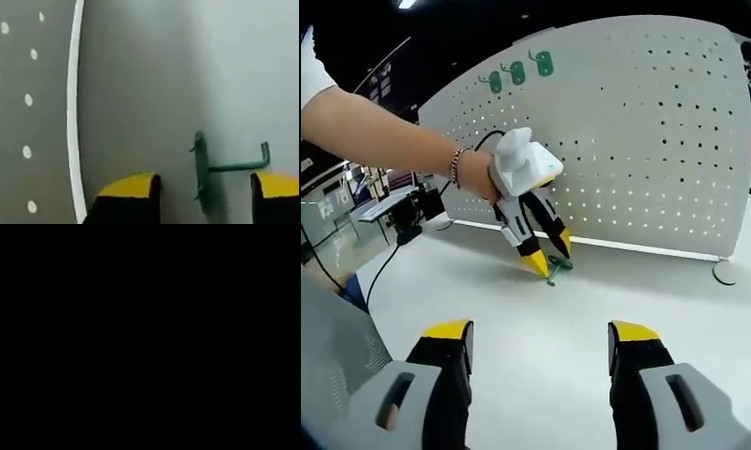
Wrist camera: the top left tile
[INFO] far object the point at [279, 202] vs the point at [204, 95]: the point at [204, 95]
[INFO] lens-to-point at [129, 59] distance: 16.0 centimeters
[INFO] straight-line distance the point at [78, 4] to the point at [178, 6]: 8.6 centimeters
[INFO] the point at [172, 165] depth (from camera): 13.6 centimeters
